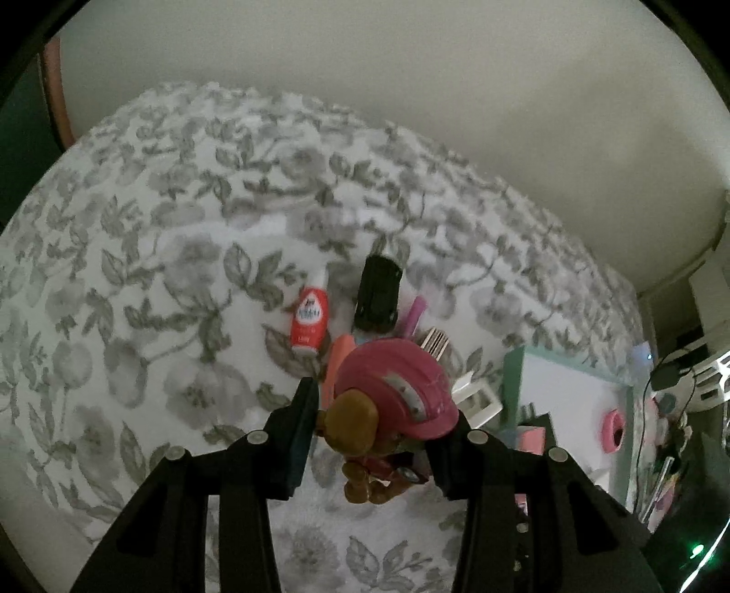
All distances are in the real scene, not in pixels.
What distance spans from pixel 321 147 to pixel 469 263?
0.242 meters

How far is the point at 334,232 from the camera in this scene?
26.7 cm

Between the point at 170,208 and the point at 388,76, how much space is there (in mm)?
390

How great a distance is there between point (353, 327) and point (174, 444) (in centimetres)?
17.8

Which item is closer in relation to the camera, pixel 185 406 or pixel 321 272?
pixel 185 406

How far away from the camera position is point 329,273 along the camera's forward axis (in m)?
0.251

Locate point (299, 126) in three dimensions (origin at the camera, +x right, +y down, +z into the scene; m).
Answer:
(-0.094, -0.272, 0.336)

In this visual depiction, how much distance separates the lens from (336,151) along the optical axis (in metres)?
0.327

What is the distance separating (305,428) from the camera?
8.9 centimetres

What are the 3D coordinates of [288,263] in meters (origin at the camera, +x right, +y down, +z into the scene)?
(-0.068, -0.045, 0.244)

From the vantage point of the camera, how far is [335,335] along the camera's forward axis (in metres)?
0.230

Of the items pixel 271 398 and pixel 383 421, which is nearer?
pixel 383 421

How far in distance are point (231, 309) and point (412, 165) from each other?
0.303 m

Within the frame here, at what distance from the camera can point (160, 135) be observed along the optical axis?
0.902ft

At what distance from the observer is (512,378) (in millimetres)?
238

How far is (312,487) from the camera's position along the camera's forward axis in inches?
6.98

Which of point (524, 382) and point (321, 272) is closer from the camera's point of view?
point (321, 272)

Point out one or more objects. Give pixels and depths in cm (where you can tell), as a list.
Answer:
- figurine (388, 410): 8.7 cm
- wall (410, 68)
- toy car (378, 294): 22.7 cm
- bedspread (151, 292): 19.8 cm
- small bottle (310, 321): 20.9 cm
